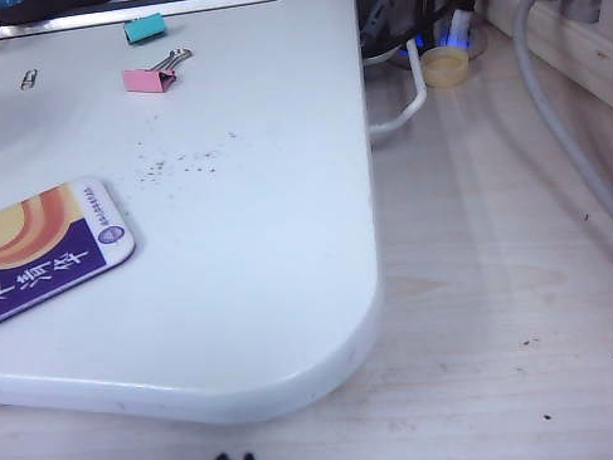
### Depth check: is the teal clip at (144,27) in front of the pink clip at (149,77) from the camera's point of view? Write 1 for yes and 0 for no.
0

### 0.1m: is the point at (278,122) farther than that from the camera? Write 1 for yes and 0 for no.
1

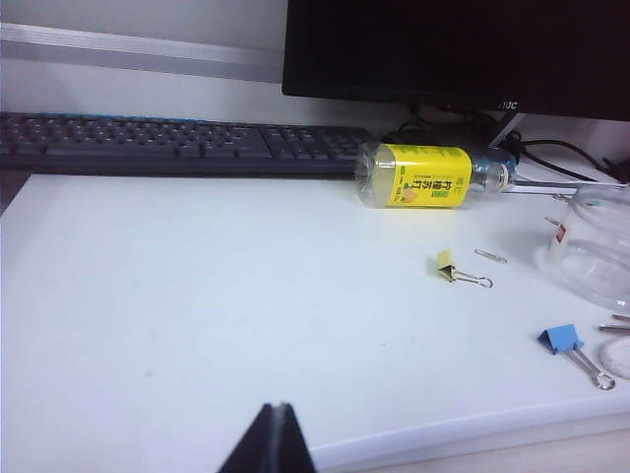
### 0.5m: is the blue binder clip at (561,340) farther than that from the camera? Write 1 for yes and 0 for no.
0

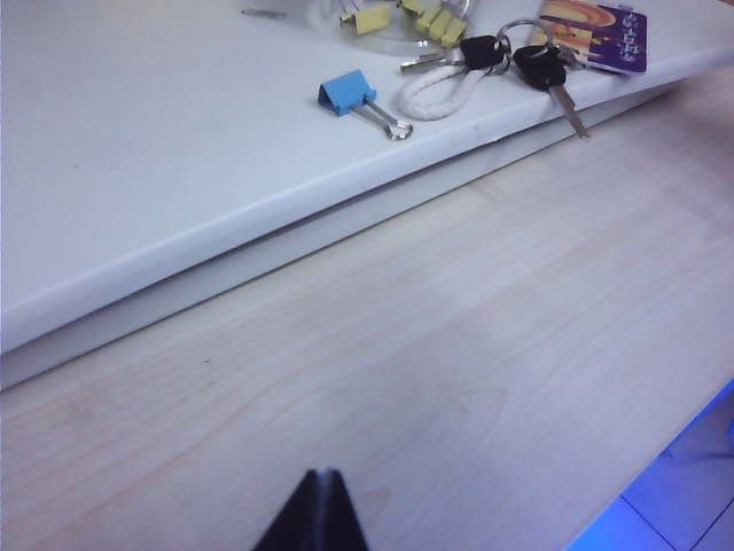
### 0.2m: is the pale-yellow clips at (431,17) farther than that from the camera? Write 1 for yes and 0 for no.
1

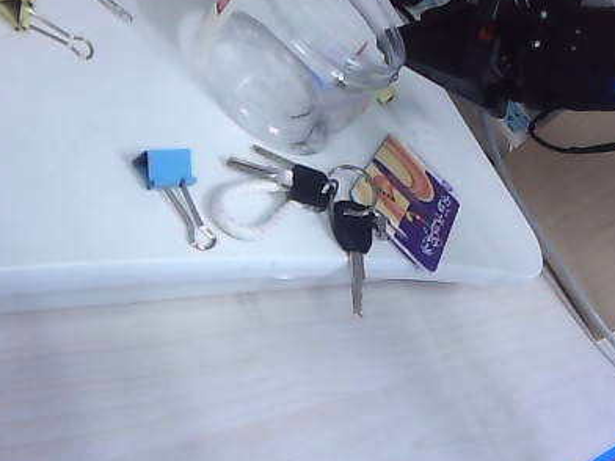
### 0.2m: is the point at (193,408) farther than that from the camera? Write 1 for yes and 0 for no.
1

